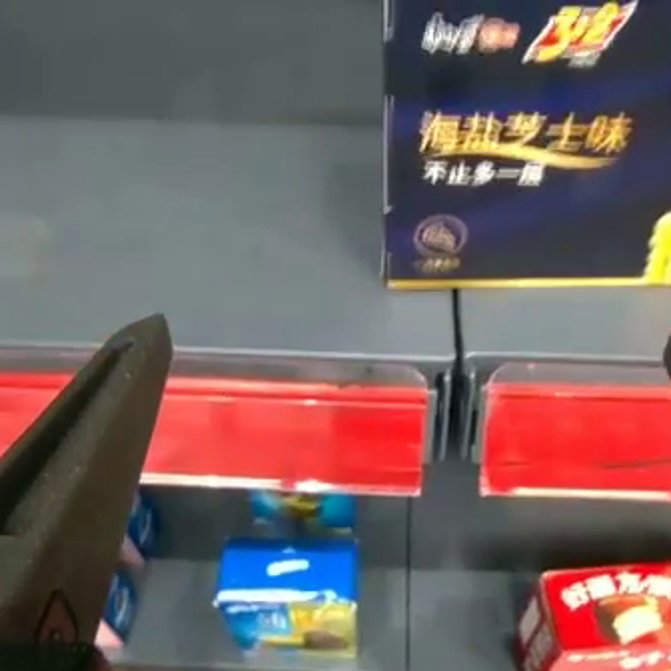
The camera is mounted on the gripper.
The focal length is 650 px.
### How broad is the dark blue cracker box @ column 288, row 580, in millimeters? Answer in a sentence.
The dark blue cracker box @ column 288, row 580 measures 94 millimeters across.

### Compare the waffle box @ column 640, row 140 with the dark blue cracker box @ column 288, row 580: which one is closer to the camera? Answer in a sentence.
Looking at the waffle box @ column 640, row 140 and the dark blue cracker box @ column 288, row 580, what sits nearer the lens is the waffle box.

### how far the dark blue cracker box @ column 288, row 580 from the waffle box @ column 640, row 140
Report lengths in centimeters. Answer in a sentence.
The real-world distance between the dark blue cracker box @ column 288, row 580 and the waffle box @ column 640, row 140 is approximately 35.8 centimeters.

